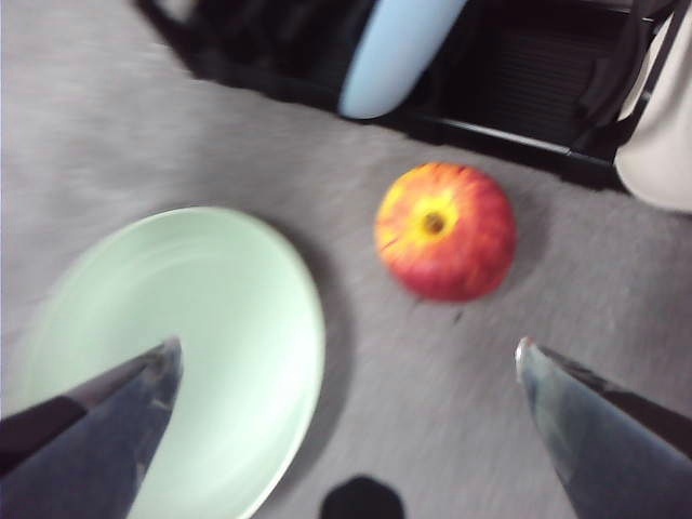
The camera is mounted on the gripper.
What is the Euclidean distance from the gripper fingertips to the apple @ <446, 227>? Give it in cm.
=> About 11.5 centimetres.
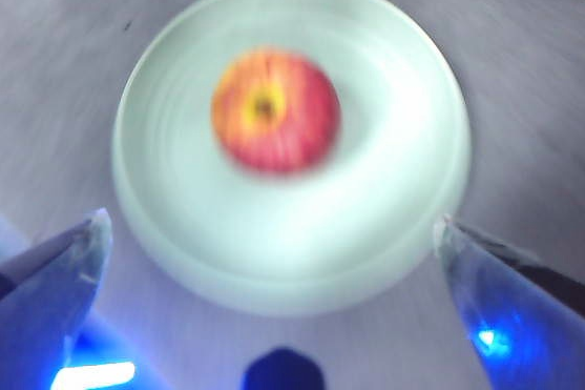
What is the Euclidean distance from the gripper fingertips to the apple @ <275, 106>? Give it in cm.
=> About 10.4 centimetres.
